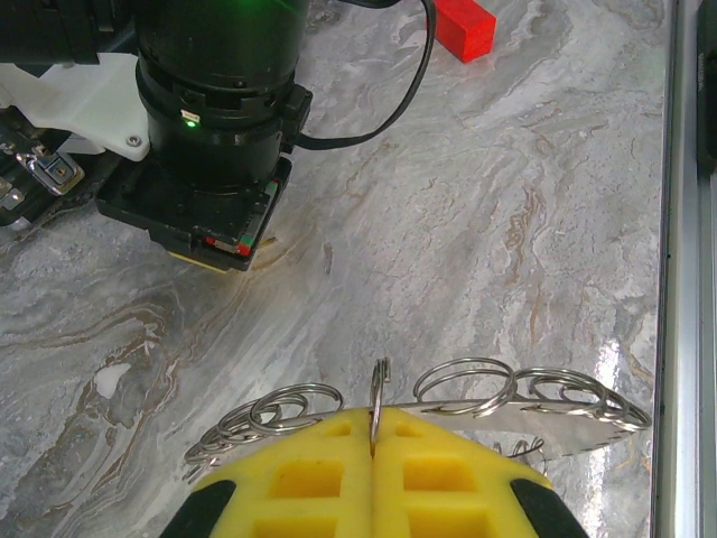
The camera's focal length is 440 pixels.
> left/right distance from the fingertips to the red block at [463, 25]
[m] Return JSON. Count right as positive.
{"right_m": 0.074}
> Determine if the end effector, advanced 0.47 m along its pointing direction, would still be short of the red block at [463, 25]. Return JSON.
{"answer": false}
